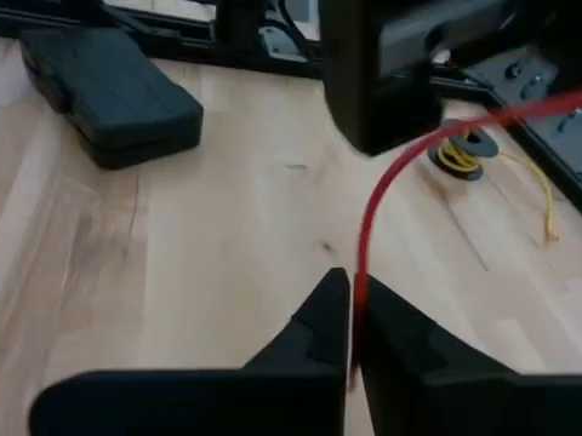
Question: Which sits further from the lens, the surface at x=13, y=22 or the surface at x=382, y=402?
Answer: Between the surface at x=13, y=22 and the surface at x=382, y=402, the one that lies farther from the camera is the surface at x=13, y=22.

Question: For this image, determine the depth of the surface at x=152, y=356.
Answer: The surface at x=152, y=356 sits 0.218 m from the camera.

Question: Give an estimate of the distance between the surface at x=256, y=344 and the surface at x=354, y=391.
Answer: The segment joining the surface at x=256, y=344 and the surface at x=354, y=391 has a length of 0.064 m.

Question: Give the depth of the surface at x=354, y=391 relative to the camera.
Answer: Looking through the camera, the surface at x=354, y=391 is about 0.228 m away.

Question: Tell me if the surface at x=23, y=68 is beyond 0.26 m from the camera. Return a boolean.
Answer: true

